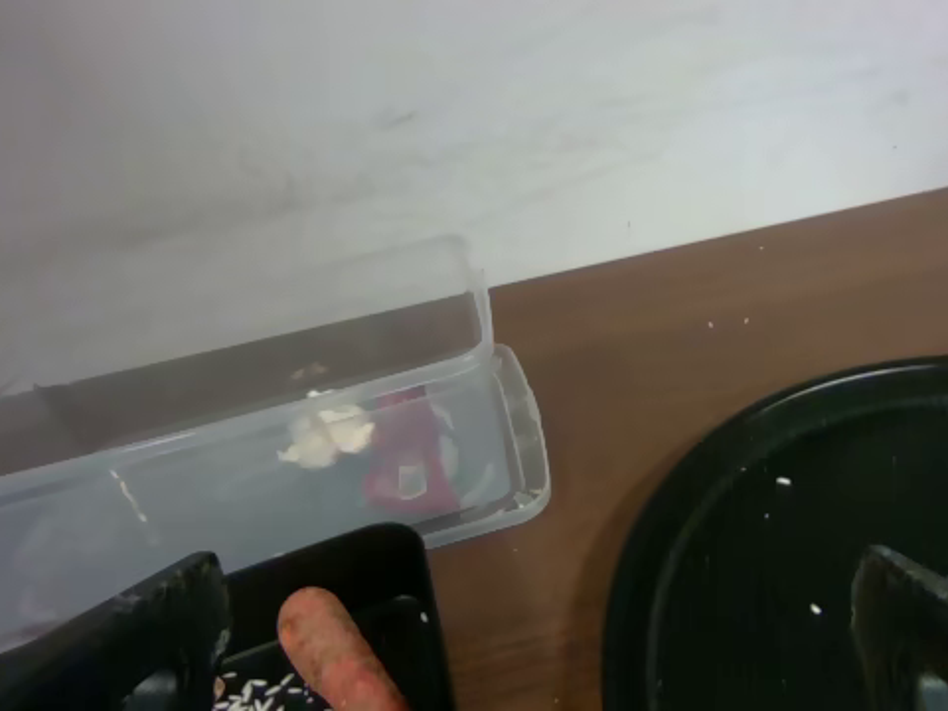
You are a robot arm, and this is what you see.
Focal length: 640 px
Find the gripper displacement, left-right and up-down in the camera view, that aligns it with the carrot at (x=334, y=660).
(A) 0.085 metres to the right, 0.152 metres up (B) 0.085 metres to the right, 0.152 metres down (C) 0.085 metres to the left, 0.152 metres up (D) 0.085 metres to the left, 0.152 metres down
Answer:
D
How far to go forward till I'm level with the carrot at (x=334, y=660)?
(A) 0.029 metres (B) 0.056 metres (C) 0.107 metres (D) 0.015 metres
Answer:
C
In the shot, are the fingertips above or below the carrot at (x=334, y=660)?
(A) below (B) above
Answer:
B
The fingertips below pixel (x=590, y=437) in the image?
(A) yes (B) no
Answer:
A
